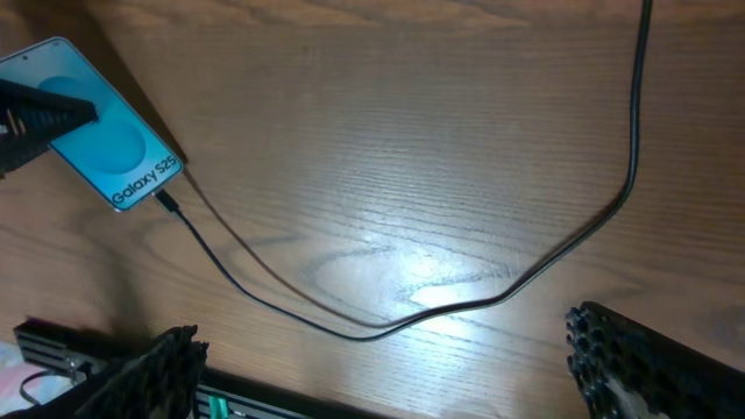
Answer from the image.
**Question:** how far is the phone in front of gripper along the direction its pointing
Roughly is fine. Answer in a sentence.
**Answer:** Depth-wise, along the approach, the phone lies in front of the fingers by 0.24 m.

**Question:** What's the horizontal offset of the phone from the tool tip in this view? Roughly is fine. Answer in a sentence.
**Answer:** The side offset from the fingertips to the phone works out to 0.22 m left.

